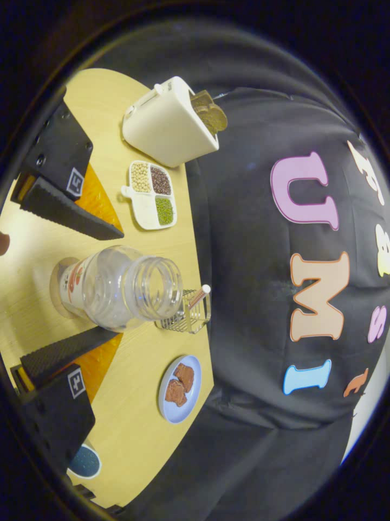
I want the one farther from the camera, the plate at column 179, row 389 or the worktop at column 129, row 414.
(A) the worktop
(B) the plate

B

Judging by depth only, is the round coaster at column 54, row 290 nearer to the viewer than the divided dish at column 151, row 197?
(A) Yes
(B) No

A

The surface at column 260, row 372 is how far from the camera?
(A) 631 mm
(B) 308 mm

A

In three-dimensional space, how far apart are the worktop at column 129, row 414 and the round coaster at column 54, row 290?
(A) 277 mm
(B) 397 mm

A

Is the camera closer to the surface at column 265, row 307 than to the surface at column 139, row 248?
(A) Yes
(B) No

B

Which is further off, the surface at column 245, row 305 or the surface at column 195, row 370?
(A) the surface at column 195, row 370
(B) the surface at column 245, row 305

B

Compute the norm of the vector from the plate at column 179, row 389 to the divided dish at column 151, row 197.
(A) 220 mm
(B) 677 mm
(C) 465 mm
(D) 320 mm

C

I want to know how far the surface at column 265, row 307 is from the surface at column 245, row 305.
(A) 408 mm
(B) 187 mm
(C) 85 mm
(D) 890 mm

C

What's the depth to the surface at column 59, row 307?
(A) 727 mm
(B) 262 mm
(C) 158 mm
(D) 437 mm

C

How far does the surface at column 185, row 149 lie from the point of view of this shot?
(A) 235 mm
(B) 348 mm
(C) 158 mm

B

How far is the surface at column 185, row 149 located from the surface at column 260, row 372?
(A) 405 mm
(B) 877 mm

B

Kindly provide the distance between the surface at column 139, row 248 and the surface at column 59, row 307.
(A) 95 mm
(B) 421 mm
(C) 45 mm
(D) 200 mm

D

